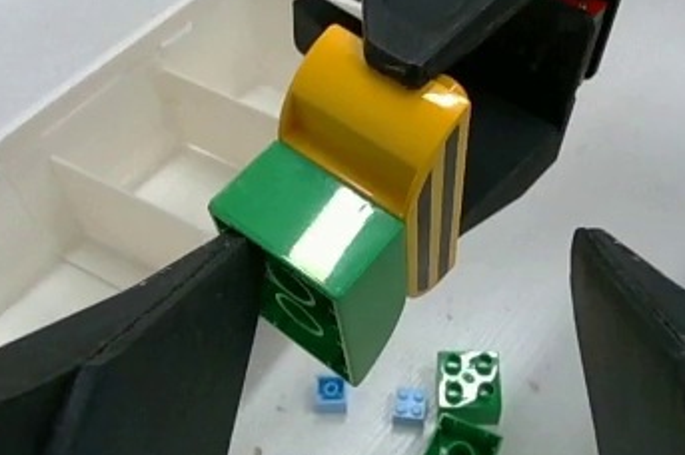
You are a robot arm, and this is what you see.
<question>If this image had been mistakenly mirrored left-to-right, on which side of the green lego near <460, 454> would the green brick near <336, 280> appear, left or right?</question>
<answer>Right.</answer>
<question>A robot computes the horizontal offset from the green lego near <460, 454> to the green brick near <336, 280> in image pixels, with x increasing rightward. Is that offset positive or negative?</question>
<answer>Negative.</answer>
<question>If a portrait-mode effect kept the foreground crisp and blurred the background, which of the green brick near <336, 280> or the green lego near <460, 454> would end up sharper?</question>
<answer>The green brick.</answer>
